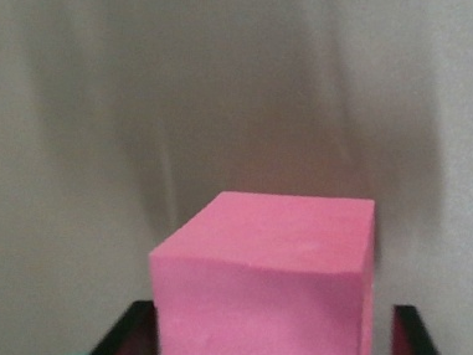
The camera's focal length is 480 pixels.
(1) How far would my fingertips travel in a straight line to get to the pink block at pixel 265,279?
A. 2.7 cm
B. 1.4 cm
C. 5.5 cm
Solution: C. 5.5 cm
